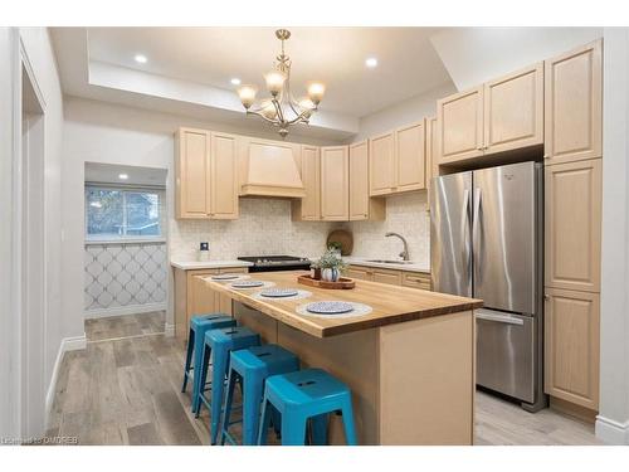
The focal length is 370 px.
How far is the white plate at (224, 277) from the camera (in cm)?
284.0
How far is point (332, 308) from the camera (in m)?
1.737
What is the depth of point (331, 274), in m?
2.424
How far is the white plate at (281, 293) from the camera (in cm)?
212.3
